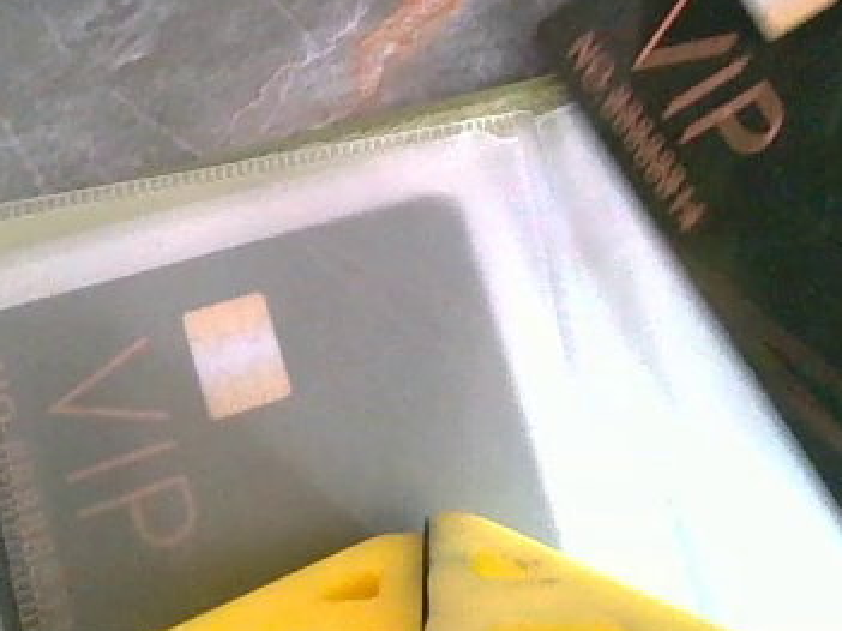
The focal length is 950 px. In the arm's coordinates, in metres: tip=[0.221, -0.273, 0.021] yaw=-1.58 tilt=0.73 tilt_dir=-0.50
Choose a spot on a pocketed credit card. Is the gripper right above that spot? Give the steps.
Pocketed credit card: pixel (250, 413)
Spot straight below the gripper: (403, 555)
Gap right in the image ≈ -0.018 m
Gap up in the image ≈ 0.016 m
Image right, in the arm's axes = (cos(yaw), sin(yaw)) = (cos(-1.58), sin(-1.58)) = (-0.009, -1.000)
Image up, in the arm's axes = (-sin(yaw), cos(yaw)) = (1.000, -0.009)
Move = gap right × image right + gap up × image up = -0.018 × (-0.009, -1.000) + 0.016 × (1.000, -0.009) = (0.016, 0.018) m
New position = tip + move = (0.221, -0.273) + (0.016, 0.018) = (0.237, -0.255) m
Distance to move = √(0.016² + 0.018²) = 0.024 m
Lined up (within 0.02 m)? 0.024 ≥ 0.02, so no
